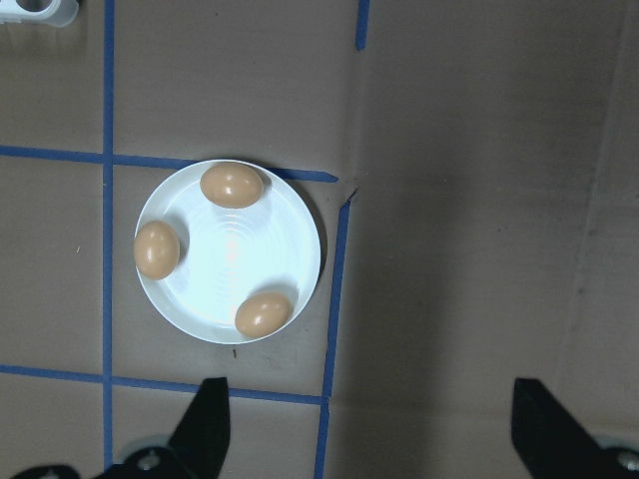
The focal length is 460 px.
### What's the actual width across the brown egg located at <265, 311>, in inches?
2.1 inches.

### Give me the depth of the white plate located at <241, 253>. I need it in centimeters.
46.5 centimeters.

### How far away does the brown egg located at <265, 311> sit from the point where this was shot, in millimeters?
437 millimeters.

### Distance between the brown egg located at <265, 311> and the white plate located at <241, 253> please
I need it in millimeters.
67 millimeters.

